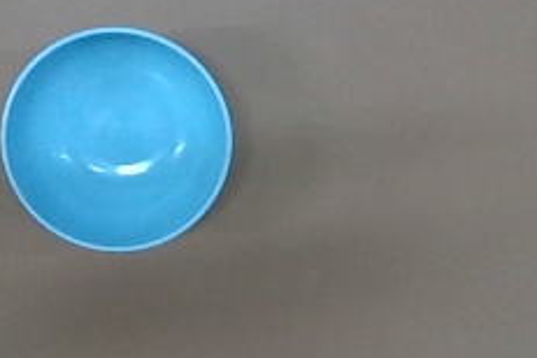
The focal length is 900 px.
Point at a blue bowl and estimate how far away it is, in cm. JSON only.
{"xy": [115, 115], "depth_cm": 56.9}
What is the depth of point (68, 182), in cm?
56.6
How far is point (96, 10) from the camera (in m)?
0.56
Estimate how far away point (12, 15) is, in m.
0.56
